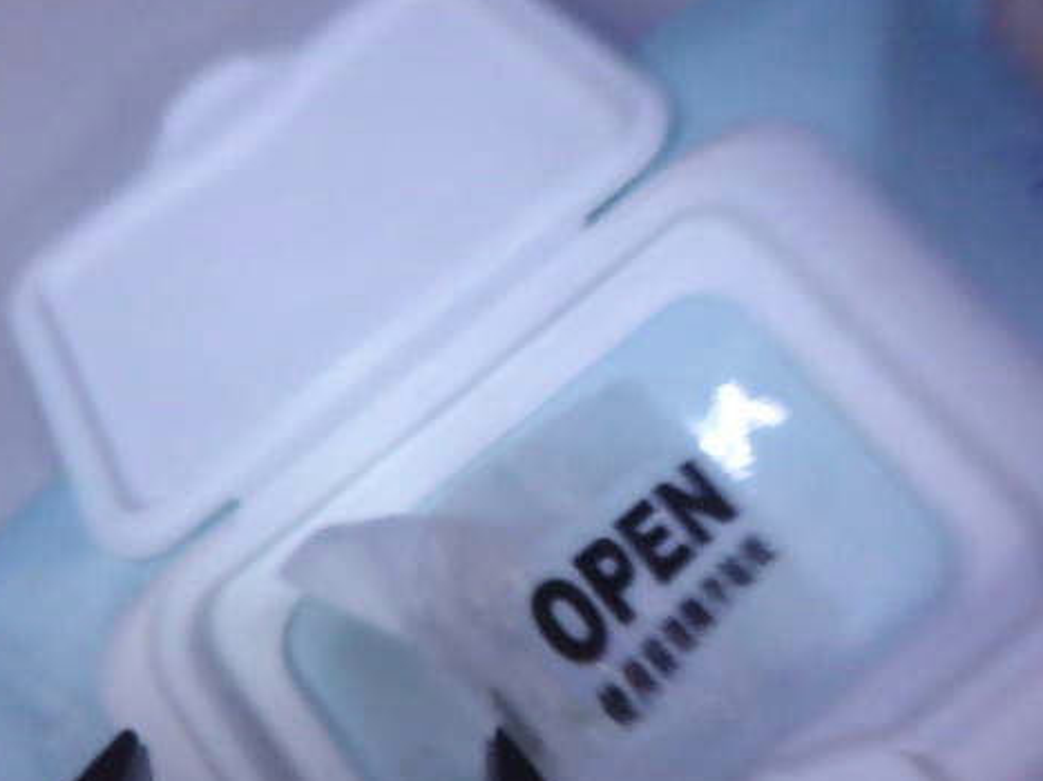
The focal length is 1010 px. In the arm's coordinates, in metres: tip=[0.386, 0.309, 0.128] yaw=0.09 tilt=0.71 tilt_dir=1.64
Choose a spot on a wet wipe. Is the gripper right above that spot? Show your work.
Wet wipe: at (423, 583)
Where the gripper would land: (341, 676)
Gap right in the image ≈ 0.010 m
Gap up in the image ≈ 0.011 m
Image right, in the arm's axes = (cos(yaw), sin(yaw)) = (cos(0.09), sin(0.09)) = (0.996, 0.090)
Image up, in the arm's axes = (-sin(yaw), cos(yaw)) = (-0.090, 0.996)
Move = gap right * image right + gap up * image up = 0.010 * (0.996, 0.090) + 0.011 * (-0.090, 0.996) = (0.009, 0.012) m
New position = tip + move = (0.386, 0.309) + (0.009, 0.012) = (0.395, 0.321) m
Length of the move = sqrt(0.009^2 + 0.012^2) = 0.015 m
Lined up (within 0.02 m)? 0.015 < 0.02, so yes
